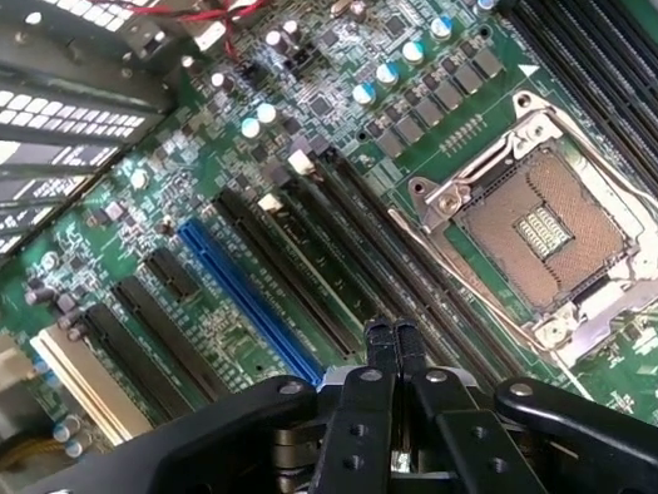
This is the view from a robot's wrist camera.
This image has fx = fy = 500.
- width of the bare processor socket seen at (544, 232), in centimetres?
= 4.7
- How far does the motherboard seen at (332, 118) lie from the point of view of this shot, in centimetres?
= 21.3
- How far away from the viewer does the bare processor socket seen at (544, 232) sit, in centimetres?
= 20.6
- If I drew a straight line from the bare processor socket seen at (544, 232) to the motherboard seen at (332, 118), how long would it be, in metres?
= 0.102
